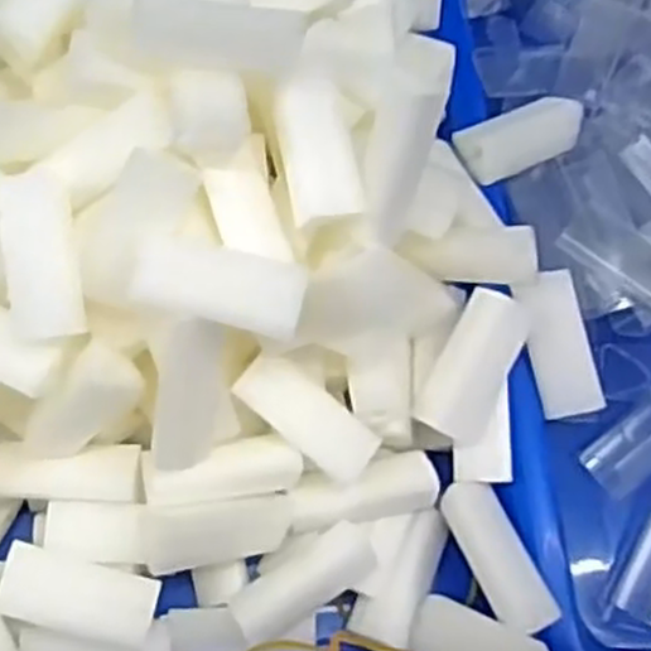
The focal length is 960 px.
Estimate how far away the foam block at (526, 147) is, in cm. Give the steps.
Edges: (462, 163), (584, 114)
Actual size ≈ 4.5 cm
Size in pixels = √((584 - 462)² + (163 - 114)²) = 131 px
Depth = focal length × actual size / size in pixels = 960 × 4.5 / 131 = 33.0 cm
